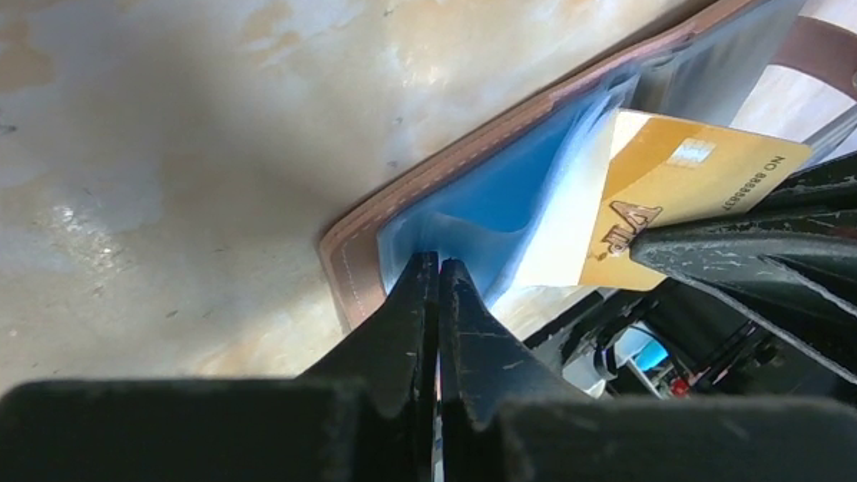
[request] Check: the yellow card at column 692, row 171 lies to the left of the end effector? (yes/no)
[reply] no
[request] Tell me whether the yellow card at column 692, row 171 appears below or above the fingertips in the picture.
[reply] above
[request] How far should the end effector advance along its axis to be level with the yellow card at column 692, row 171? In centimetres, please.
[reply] about 2.8 centimetres
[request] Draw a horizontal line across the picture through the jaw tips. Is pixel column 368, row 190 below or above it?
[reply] above
